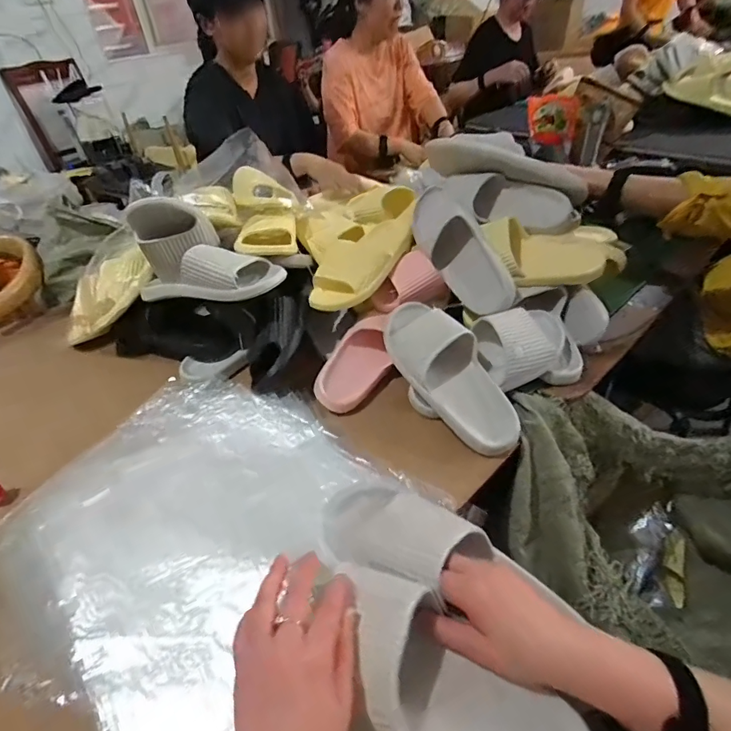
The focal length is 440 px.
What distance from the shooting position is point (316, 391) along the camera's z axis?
0.669 m

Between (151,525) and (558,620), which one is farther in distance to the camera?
(151,525)

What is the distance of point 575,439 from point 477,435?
17.5 cm

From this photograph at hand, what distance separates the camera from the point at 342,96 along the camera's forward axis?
1582mm

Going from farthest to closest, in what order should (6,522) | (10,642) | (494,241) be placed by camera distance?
(494,241) → (6,522) → (10,642)

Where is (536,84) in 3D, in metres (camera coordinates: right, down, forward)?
(0.881, -1.443, 2.282)

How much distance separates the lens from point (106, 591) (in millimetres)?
459

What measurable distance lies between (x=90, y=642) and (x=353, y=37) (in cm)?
184.8

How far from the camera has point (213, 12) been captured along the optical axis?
3.873 ft

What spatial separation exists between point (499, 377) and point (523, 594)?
1.102ft

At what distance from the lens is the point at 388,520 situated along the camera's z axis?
46.2cm

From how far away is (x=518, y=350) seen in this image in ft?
2.064

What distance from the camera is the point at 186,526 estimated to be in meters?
0.519

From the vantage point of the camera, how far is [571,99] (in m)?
1.342

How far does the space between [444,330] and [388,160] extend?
119.4 centimetres

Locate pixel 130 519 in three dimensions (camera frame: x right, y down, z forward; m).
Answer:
(-0.277, 0.181, 0.521)

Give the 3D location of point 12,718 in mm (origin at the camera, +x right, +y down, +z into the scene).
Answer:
(-385, 385, 483)

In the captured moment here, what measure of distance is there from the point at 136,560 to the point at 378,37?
180.5 cm

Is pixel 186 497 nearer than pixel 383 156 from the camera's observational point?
Yes

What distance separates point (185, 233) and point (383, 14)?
134.5 cm

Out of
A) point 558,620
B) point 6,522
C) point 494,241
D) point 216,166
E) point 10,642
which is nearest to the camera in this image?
point 558,620

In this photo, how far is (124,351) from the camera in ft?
2.814

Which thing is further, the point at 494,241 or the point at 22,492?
the point at 494,241
